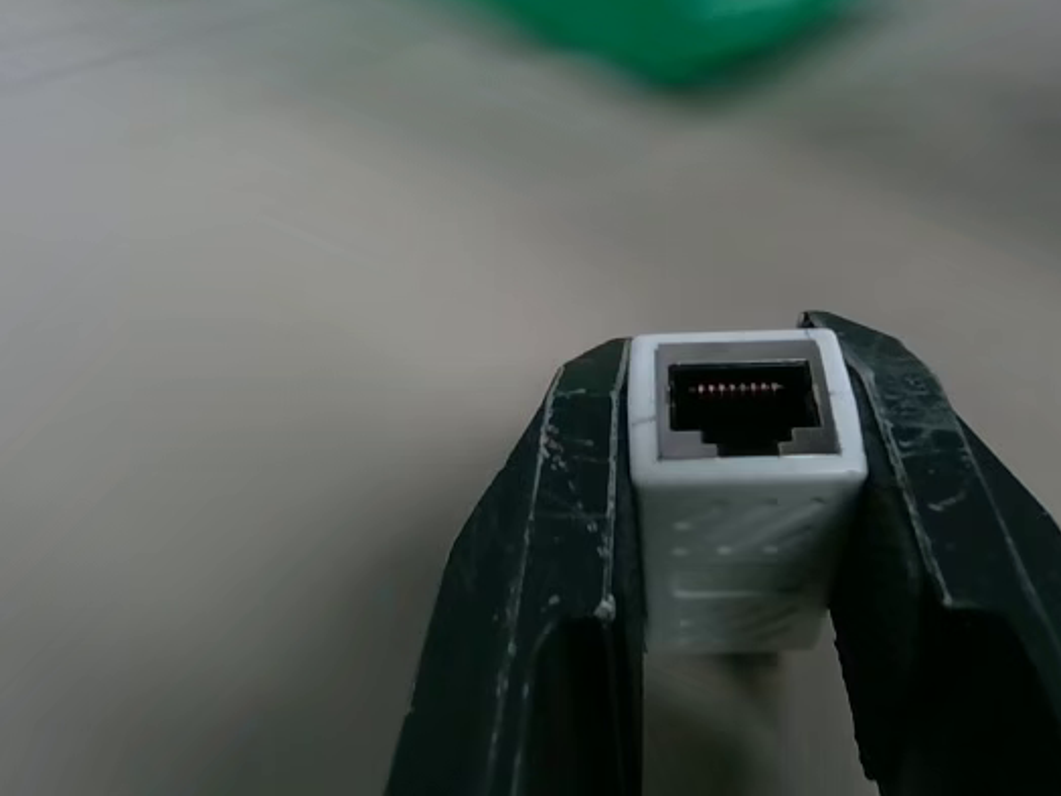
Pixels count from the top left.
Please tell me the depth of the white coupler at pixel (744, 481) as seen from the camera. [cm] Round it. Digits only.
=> 7
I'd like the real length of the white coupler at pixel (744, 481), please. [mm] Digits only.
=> 33
